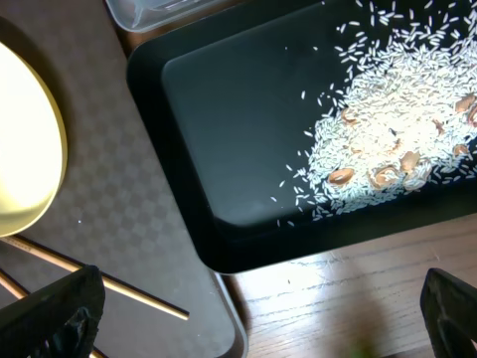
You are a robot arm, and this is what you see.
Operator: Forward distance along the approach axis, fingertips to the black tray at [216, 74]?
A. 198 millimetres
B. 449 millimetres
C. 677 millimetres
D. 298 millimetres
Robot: A
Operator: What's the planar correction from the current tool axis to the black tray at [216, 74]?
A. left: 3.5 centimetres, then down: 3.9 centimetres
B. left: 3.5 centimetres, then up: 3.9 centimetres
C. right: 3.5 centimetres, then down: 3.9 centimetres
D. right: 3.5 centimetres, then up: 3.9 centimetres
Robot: B
